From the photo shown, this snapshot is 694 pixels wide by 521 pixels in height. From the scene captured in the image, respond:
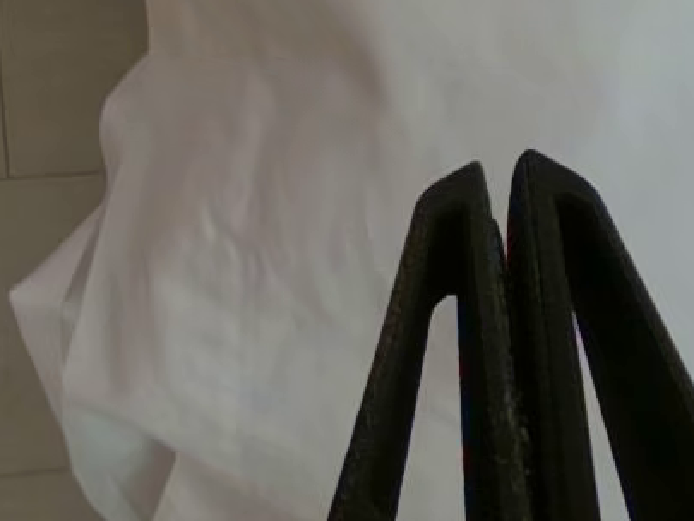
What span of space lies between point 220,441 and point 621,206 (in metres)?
0.107

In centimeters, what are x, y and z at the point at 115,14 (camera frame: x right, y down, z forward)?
(-15.3, -16.5, 75.4)

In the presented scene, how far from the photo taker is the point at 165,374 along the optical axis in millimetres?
250

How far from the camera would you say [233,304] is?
0.234m

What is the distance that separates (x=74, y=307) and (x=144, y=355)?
46 millimetres

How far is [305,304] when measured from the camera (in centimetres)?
22.5

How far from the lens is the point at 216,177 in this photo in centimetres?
22.4

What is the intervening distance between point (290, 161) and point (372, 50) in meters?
0.032

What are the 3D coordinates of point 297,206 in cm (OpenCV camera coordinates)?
(-0.9, -1.0, 21.2)

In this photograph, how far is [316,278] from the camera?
21.9cm

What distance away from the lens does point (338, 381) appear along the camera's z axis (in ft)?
0.768

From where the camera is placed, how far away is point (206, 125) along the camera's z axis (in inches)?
8.82

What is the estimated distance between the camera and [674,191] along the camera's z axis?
195 millimetres

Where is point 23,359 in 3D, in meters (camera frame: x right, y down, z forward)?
(-0.213, 0.065, 0.756)

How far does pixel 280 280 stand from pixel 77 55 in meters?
0.567

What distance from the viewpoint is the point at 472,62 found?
0.184 m
